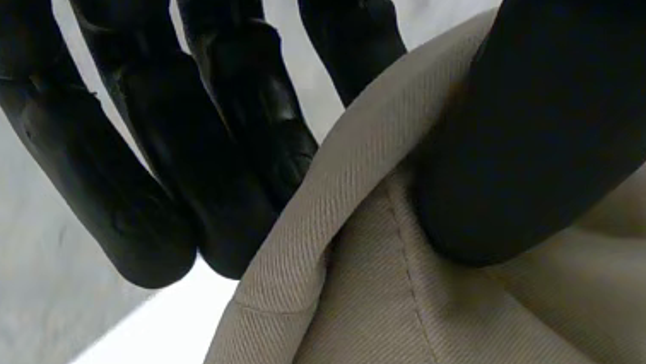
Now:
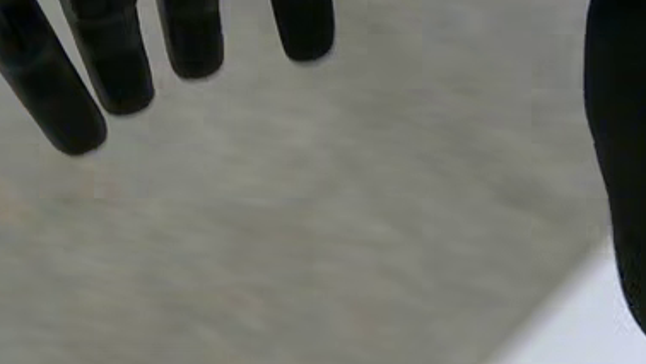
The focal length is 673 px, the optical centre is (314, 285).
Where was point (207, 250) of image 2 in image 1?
out of view
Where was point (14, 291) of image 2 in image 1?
out of view
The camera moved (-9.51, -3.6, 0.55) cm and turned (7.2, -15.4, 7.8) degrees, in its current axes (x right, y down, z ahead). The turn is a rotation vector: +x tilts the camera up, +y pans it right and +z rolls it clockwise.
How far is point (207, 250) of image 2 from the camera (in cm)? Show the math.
In image 1: out of view, so can't triangulate
Estimated depth ≈ 59.1 cm
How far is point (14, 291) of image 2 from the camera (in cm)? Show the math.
In image 1: out of view, so can't triangulate
Estimated depth ≈ 55.6 cm
